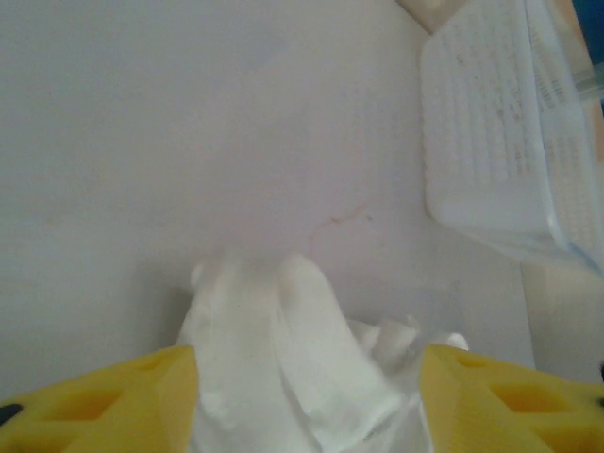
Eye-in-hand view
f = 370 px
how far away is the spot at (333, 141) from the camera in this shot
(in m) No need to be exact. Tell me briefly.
The camera is separated from the spot at (333, 141) by 0.25m.

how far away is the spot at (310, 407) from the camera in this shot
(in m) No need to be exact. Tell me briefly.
The camera is separated from the spot at (310, 407) by 0.15m.

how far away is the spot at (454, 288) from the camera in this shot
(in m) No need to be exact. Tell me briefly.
The camera is separated from the spot at (454, 288) by 0.36m.

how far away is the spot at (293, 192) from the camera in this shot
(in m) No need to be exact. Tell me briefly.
The camera is separated from the spot at (293, 192) by 0.22m.

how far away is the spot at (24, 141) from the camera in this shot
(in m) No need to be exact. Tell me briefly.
The camera is separated from the spot at (24, 141) by 0.12m.

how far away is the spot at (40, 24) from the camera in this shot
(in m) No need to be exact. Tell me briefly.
The camera is separated from the spot at (40, 24) by 0.13m.

